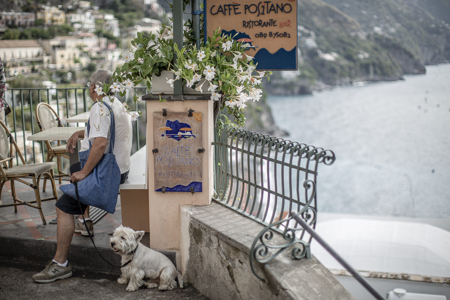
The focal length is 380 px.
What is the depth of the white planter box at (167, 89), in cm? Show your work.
Endpoints: (151, 82), (207, 82)
Physical size ≈ 38.0 cm
Size in pixels = 207 - 151 = 56 px
Distance from the camera = focal length × physical size / size in pixels = 380 × 38.0 / 56 = 257.9 cm
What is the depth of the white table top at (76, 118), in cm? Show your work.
Endpoints: (66, 118), (88, 118)
Physical size ≈ 24.1 cm
Size in pixels = 88 - 66 = 22 px
Distance from the camera = focal length × physical size / size in pixels = 380 × 24.1 / 22 = 416.3 cm
